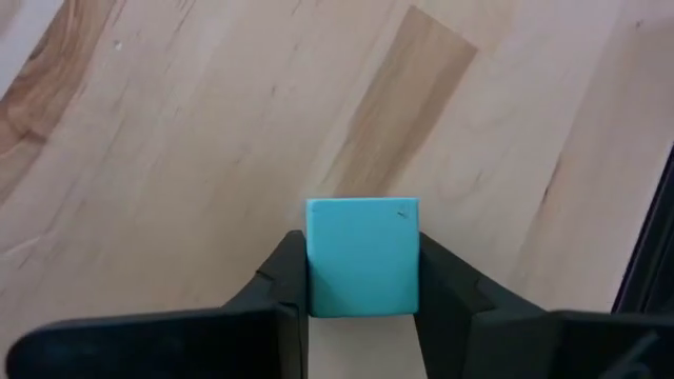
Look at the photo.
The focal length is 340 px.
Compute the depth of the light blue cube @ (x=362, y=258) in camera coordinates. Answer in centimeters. About 8.8 cm
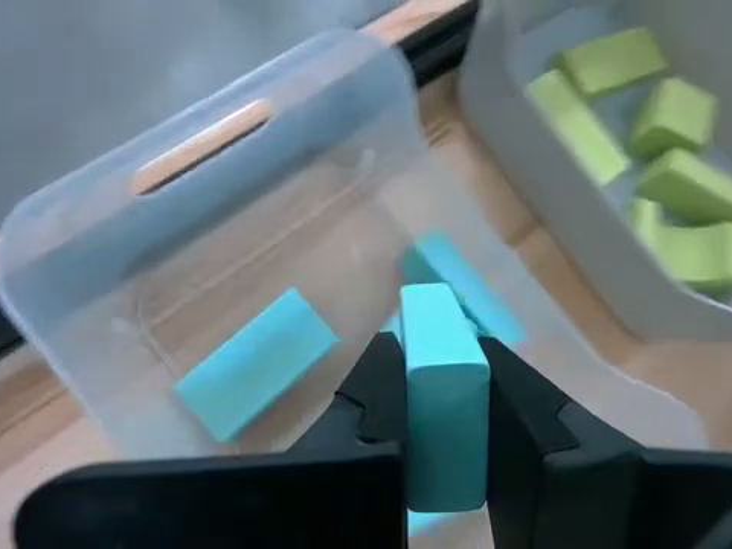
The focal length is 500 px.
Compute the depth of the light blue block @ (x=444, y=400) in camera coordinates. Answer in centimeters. About 7.6 cm
